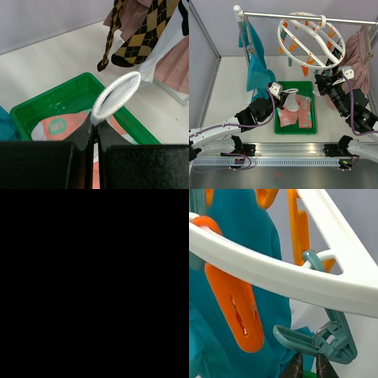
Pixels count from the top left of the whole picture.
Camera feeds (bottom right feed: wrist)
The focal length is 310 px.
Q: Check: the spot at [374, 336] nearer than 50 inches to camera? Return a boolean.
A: true
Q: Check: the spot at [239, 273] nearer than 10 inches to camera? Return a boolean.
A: true
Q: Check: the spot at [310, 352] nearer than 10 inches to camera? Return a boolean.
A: true
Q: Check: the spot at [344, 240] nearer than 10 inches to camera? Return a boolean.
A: true
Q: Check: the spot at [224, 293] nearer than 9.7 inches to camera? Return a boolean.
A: true
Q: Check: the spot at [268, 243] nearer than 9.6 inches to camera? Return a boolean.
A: false
